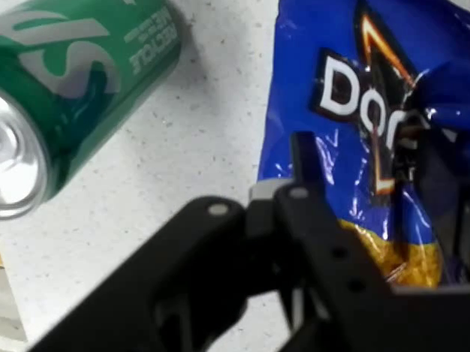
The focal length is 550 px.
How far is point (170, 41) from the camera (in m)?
0.225
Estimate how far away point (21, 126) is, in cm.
15.0
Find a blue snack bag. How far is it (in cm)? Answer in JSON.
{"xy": [418, 69], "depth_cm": 16.7}
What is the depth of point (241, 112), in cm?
25.5
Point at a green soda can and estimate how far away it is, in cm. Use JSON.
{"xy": [8, 103], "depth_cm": 14.6}
